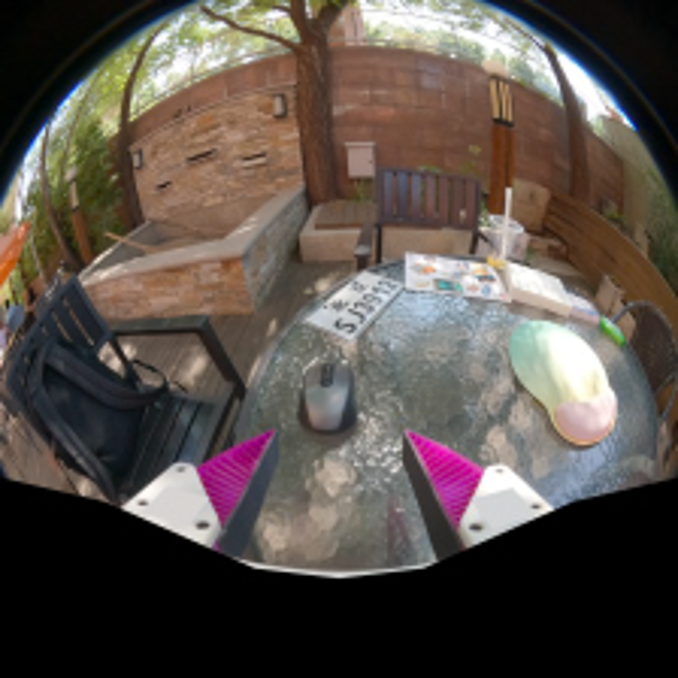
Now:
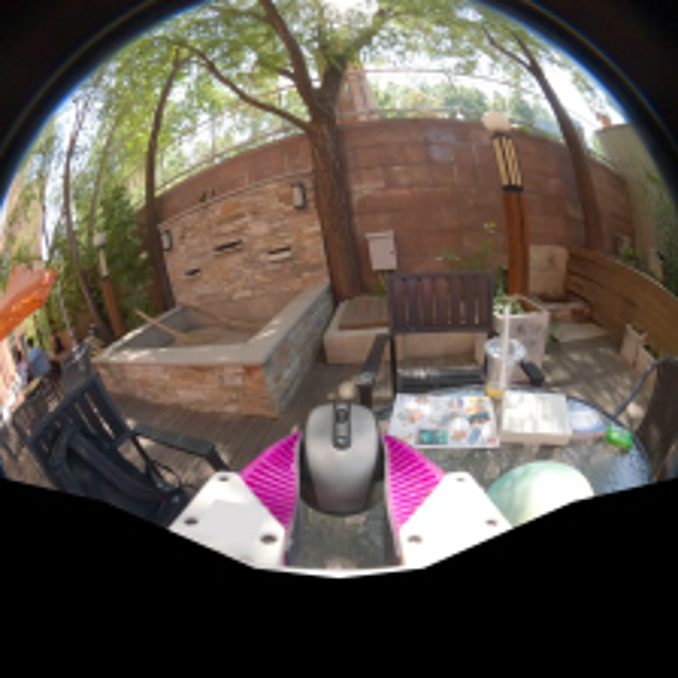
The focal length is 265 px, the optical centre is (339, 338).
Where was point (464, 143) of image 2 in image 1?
[457, 78]
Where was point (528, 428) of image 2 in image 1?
[534, 290]
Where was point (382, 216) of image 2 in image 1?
[364, 128]
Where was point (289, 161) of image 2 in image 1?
[271, 76]
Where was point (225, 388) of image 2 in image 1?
[201, 287]
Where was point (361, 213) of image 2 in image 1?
[342, 124]
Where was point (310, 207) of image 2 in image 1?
[289, 116]
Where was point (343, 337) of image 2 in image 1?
[319, 236]
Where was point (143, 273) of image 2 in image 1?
[113, 195]
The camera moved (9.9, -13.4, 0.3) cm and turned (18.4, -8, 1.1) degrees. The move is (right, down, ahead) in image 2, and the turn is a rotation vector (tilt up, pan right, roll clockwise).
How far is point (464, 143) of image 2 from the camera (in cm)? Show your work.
Same point in image 1: (457, 78)
Lens distortion: too large to triangulate
Depth by eye ≈ 228.9 cm
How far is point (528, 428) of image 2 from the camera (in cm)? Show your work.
Same point in image 1: (534, 290)
Lens distortion: too large to triangulate
Depth by eye ≈ 35.4 cm
